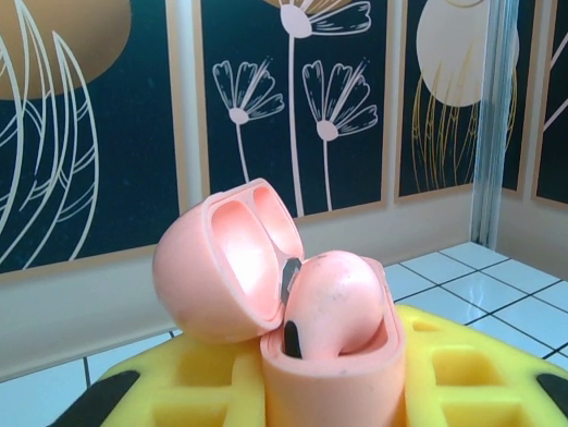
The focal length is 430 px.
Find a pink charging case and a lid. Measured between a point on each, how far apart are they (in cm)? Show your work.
Pink charging case: at (223, 260), depth ~ 6.3 cm
Lid: at (243, 291), depth ~ 6.3 cm
Gap in the image plane ~ 0.5 cm
Depth gap = 6.3 - 6.3 = 0.0 cm
Straight-line distance = sqrt(gap in the image plane**2 + depth gap**2) = sqrt(0.5**2 + 0.0**2) = 0.5 cm
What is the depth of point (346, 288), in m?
0.066
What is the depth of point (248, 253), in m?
0.075
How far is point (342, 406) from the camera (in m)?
0.056
